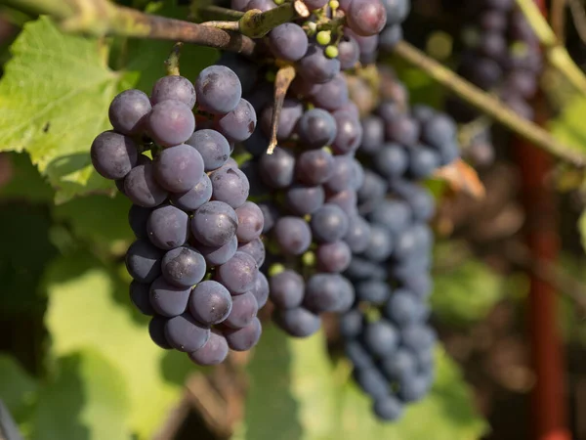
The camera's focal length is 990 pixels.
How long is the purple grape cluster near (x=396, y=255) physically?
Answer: 0.150 m
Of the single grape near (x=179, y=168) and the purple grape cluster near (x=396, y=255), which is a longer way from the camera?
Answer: the purple grape cluster
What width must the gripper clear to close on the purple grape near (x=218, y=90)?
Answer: 0.015 m
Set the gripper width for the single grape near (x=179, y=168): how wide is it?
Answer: 0.015 m
